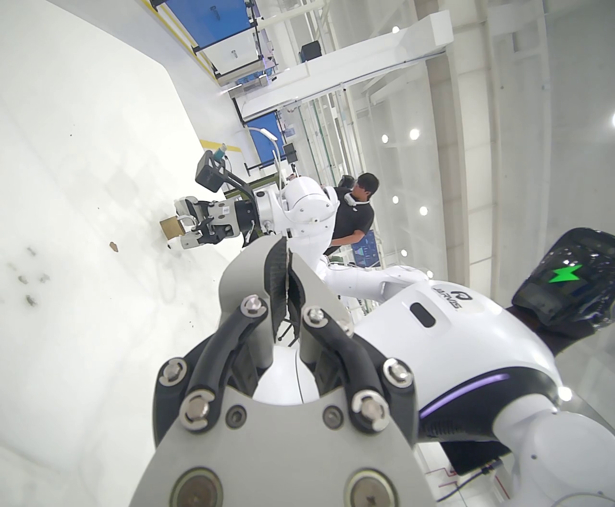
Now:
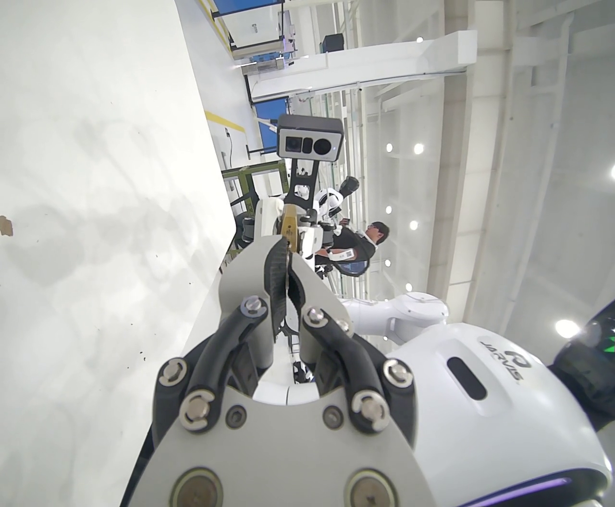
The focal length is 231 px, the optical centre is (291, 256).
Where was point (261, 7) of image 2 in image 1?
[238, 33]
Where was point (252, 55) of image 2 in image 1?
[237, 78]
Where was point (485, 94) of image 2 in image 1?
[469, 69]
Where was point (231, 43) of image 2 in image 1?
[215, 72]
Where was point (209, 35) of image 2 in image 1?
[194, 69]
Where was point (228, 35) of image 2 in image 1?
[211, 65]
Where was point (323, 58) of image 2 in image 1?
[303, 68]
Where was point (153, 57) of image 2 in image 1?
[160, 123]
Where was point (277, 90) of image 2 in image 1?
[265, 106]
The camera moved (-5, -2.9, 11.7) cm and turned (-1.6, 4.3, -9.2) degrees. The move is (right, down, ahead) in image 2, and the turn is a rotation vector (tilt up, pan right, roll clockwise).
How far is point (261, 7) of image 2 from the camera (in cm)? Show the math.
Match in image 1: (238, 33)
Lens distortion: too large to triangulate
Depth by eye: about 327.0 cm
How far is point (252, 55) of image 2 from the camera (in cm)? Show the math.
Match in image 1: (237, 78)
Lens distortion: too large to triangulate
Depth by eye: about 426.6 cm
